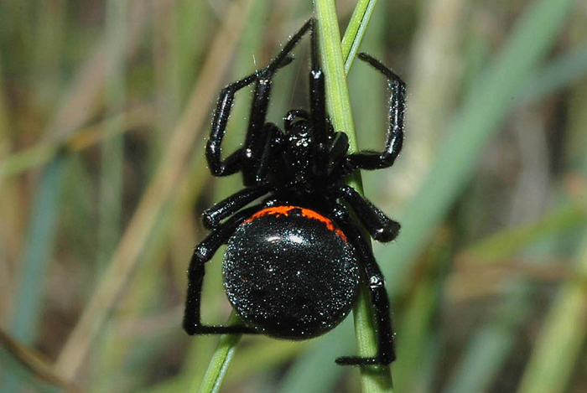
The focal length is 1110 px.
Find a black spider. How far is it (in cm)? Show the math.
Pixel: (297, 218)
Edges: (289, 338), (307, 22)
Span in pixels = √((307 − 289)² + (338 − 22)²) = 317 px
Real span ≈ 1.8 cm
Distance from the camera = focal length × real span / span in pixels = 1110 × 1.8 / 317 = 6.3 cm
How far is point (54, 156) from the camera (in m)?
0.07
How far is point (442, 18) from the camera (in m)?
0.09
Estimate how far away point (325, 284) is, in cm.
6.1
